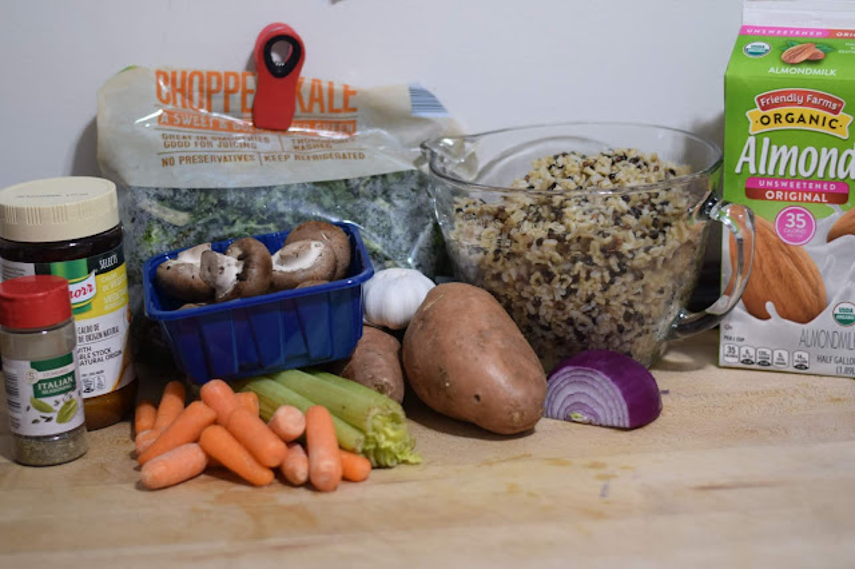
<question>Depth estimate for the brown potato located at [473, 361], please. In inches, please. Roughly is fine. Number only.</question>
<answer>39</answer>
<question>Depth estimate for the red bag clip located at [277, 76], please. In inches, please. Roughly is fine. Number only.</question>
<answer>44</answer>
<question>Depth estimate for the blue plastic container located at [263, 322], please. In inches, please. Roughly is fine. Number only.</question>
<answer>39</answer>
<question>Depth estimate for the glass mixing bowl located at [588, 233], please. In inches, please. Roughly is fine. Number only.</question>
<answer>40</answer>
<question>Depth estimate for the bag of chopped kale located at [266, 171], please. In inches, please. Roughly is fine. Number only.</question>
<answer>44</answer>
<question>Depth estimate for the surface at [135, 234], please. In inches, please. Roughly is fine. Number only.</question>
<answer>43</answer>
